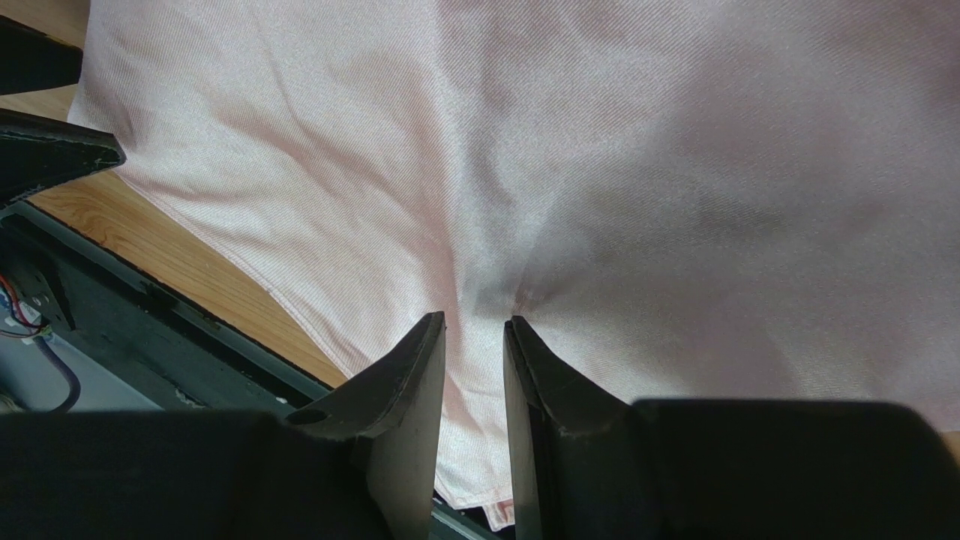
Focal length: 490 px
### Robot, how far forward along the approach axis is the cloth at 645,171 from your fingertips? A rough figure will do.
0.01 m

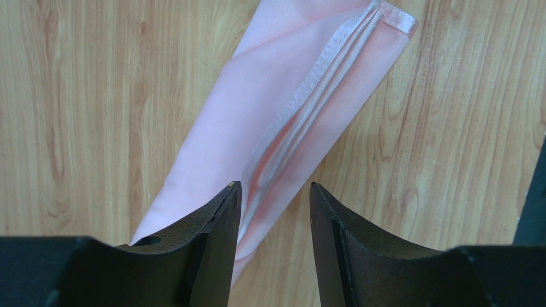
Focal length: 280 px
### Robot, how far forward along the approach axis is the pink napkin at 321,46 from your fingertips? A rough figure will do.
0.07 m

